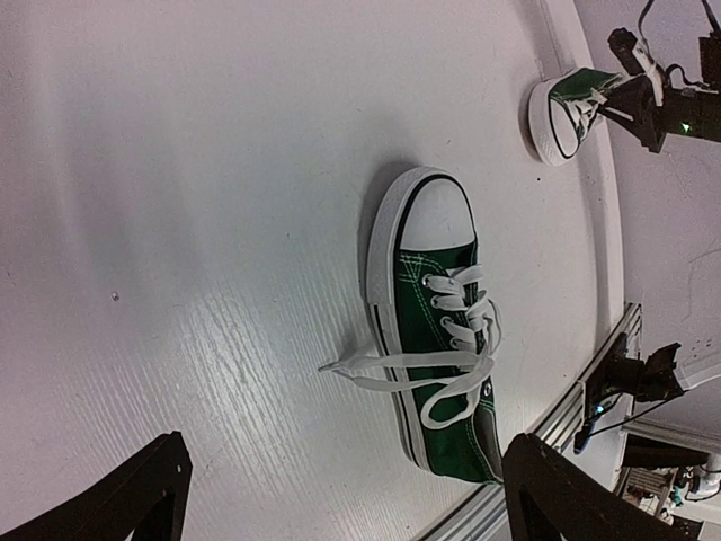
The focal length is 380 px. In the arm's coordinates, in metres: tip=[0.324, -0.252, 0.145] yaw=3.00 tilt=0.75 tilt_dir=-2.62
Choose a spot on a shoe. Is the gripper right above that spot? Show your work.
Shoe: pixel (436, 329)
Where the gripper would land: (207, 351)
Error right in the image ≈ 0.147 m
Error up in the image ≈ 0.004 m
Image right, in the arm's axes = (cos(yaw), sin(yaw)) = (cos(3.00), sin(3.00)) = (-0.990, 0.141)
Image up, in the arm's axes = (-sin(yaw), cos(yaw)) = (-0.141, -0.990)
Move = error right * image right + error up * image up = 0.147 * (-0.990, 0.141) + 0.004 * (-0.141, -0.990) = (-0.146, 0.017) m
Goal = tip + move = (0.324, -0.252) + (-0.146, 0.017) = (0.178, -0.235) m
Length of the move = sqrt((-0.146)^2 + 0.017^2) = 0.147 m
Lined up (within 0.02 m)? 0.147 >= 0.02, so no
